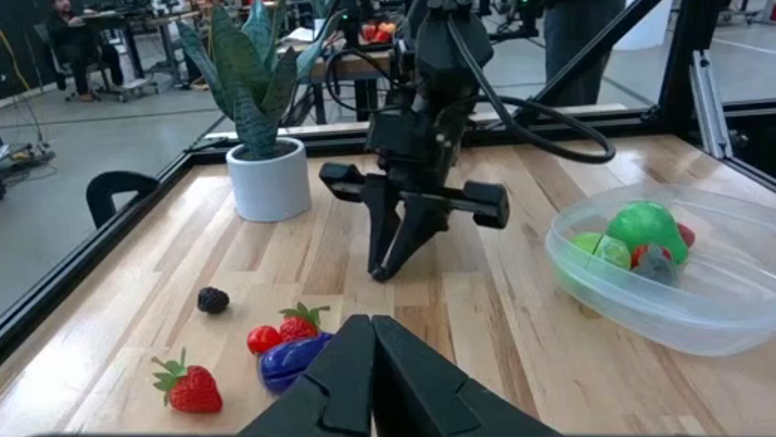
How far is the fingertip position from the strawberry at (186,384)? A rough figure will do.
=> It measures 241 millimeters.
Which side of the fingers is the purple eggplant on, and how far over? A rough figure will do.
=> Probably 44 millimeters left.
Along the approach vector, what's the offset from the TCP to the purple eggplant? A rough figure will do.
=> Something like 191 millimeters.
